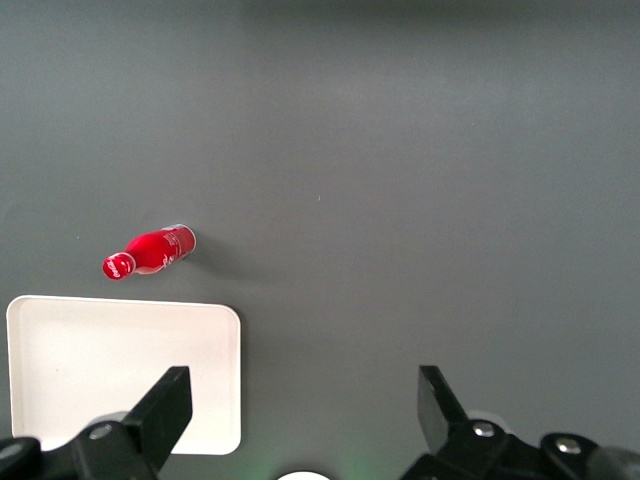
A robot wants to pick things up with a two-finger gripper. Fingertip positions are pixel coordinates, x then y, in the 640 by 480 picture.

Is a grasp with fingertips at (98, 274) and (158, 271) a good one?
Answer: Yes

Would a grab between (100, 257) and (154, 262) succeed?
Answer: Yes

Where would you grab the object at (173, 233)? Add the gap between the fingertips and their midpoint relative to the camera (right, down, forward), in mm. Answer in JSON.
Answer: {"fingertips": [[126, 240], [143, 278]], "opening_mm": 49, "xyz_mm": [-223, 23, 453]}

